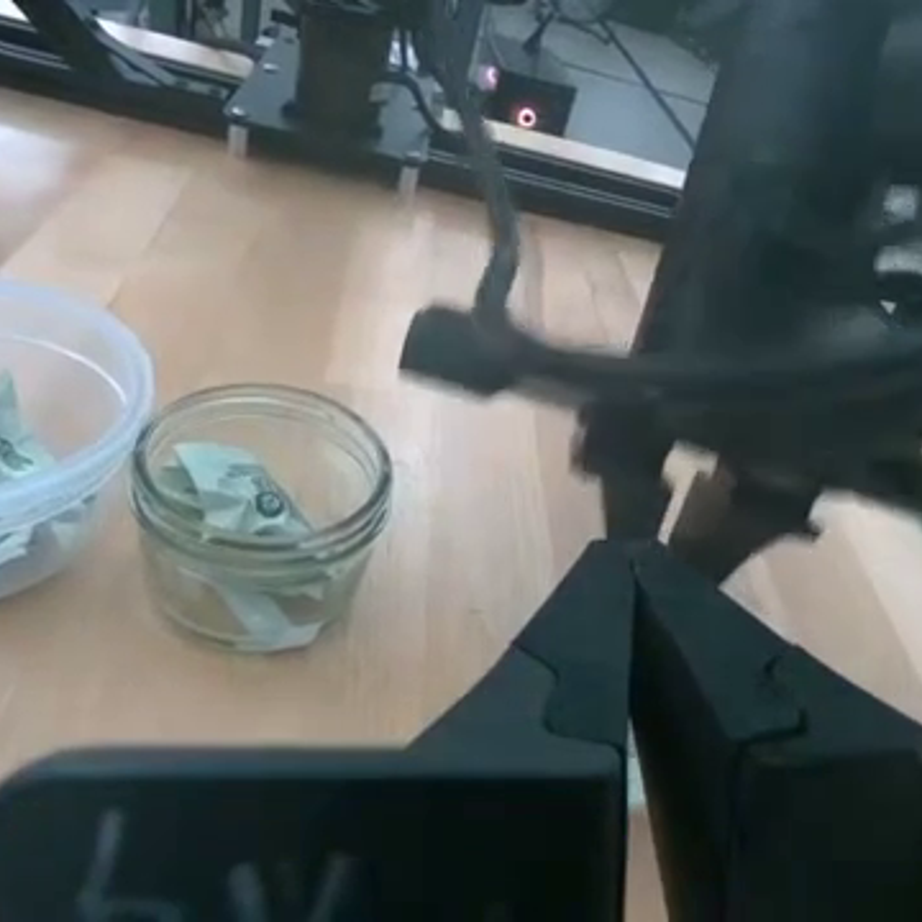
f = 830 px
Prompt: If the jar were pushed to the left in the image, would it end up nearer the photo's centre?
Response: No

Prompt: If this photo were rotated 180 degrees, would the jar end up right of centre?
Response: Yes

